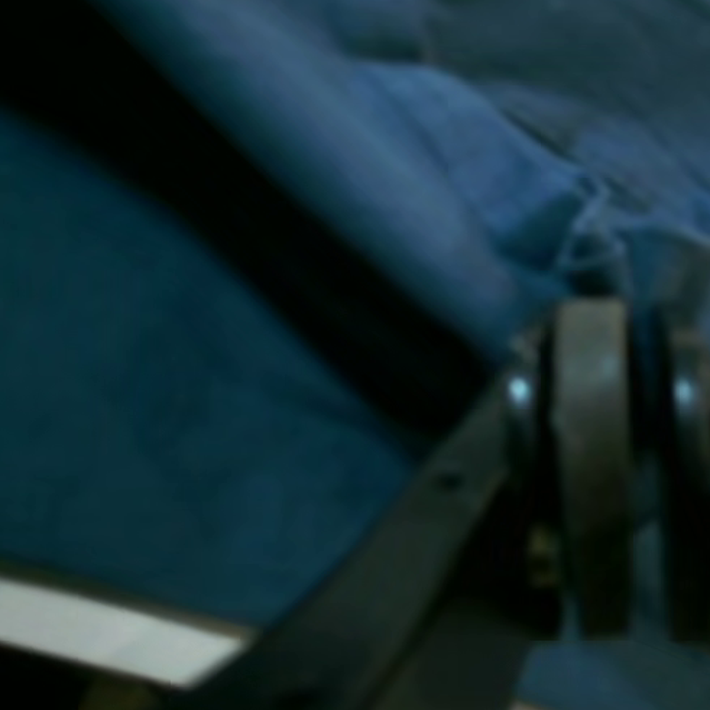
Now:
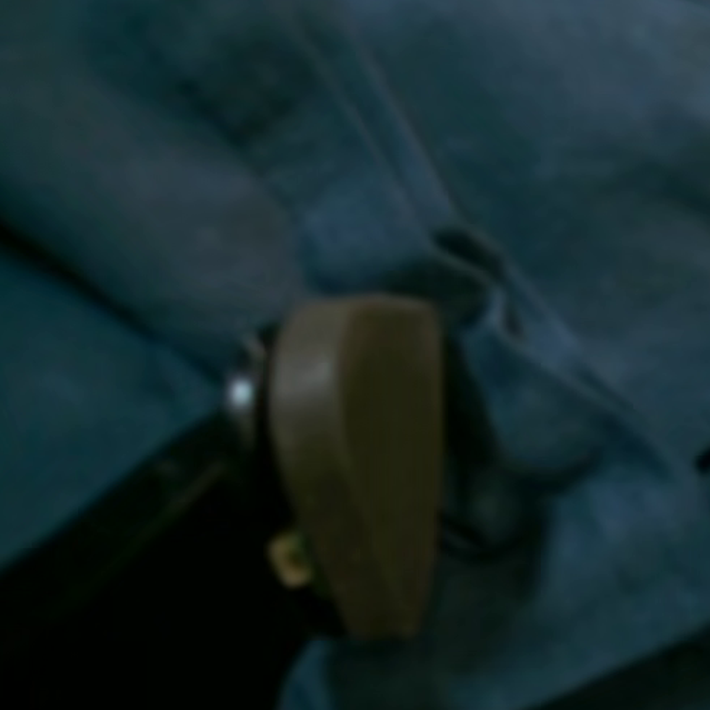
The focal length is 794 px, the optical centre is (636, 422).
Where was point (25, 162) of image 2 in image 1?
[256, 266]
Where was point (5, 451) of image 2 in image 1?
[214, 430]
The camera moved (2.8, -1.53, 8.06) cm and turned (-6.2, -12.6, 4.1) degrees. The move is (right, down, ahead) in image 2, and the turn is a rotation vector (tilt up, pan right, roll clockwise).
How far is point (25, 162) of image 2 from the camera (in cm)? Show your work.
In image 1: (256, 266)
Lens distortion: small
Corrected for the turn = (256, 266) rotated by (6.2, 12.6, -4.1) degrees = (434, 210)
Parallax in x = 434 - 25 = 409 px
Pixels from centre = 434 - 636 = -202 px
Depth = (focal length * move right - pixels from centre * move ahead) / parallax = (794 * 2.8 - (-202) * 8.06) / 409 = (2223.2 - (-1628.12)) / 409 = 3851.32 / 409 = 9.4 cm
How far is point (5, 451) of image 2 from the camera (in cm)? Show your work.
In image 1: (214, 430)
Lens distortion: small
Corrected for the turn = (214, 430) rotated by (6.2, 12.6, -4.1) degrees = (415, 368)
Parallax in x = 415 - 5 = 410 px
Pixels from centre = 415 - 636 = -221 px
Depth = (focal length * move right - pixels from centre * move ahead) / parallax = (794 * 2.8 - (-221) * 8.06) / 410 = (2223.2 - (-1781.26)) / 410 = 4004.46 / 410 = 9.8 cm
